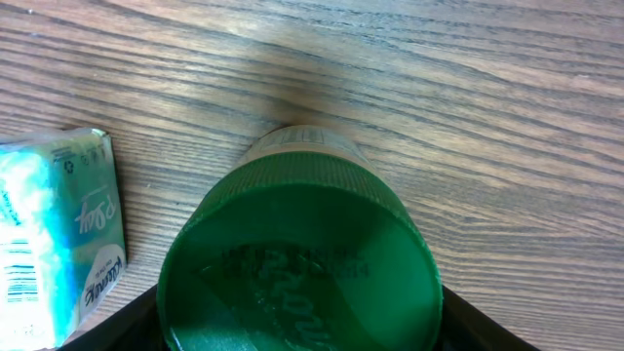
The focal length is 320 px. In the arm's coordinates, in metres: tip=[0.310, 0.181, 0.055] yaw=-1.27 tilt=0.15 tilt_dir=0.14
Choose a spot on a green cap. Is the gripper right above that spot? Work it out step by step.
Green cap: at (299, 272)
Where the gripper would land: (308, 290)
Gap right in the picture: about -0.002 m
Gap up in the picture: about 0.021 m
Picture right, in the arm's axes = (cos(yaw), sin(yaw)) = (cos(-1.27), sin(-1.27)) = (0.296, -0.955)
Picture up, in the arm's axes = (-sin(yaw), cos(yaw)) = (0.955, 0.296)
Move = gap right * picture right + gap up * picture up = -0.002 * (0.296, -0.955) + 0.021 * (0.955, 0.296) = (0.019, 0.008) m
Target = tip + move = (0.310, 0.181) + (0.019, 0.008) = (0.329, 0.189) m
Distance to move = sqrt(0.019^2 + 0.008^2) = 0.021 m
Lined up (within 0.02 m)? 0.021 >= 0.02, so no
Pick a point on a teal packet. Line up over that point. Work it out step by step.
Teal packet: at (61, 230)
Where the gripper would land: (308, 290)
Gap right in the picture: about -0.087 m
Gap up in the picture: about 0.009 m
Picture right, in the arm's axes = (cos(yaw), sin(yaw)) = (cos(-1.27), sin(-1.27)) = (0.296, -0.955)
Picture up, in the arm's axes = (-sin(yaw), cos(yaw)) = (0.955, 0.296)
Move = gap right * picture right + gap up * picture up = -0.087 * (0.296, -0.955) + 0.009 * (0.955, 0.296) = (-0.017, 0.086) m
Target = tip + move = (0.310, 0.181) + (-0.017, 0.086) = (0.293, 0.267) m
Distance to move = sqrt((-0.017)^2 + 0.086^2) = 0.088 m
Lined up to begin with (within 0.02 m)? 0.088 >= 0.02, so no
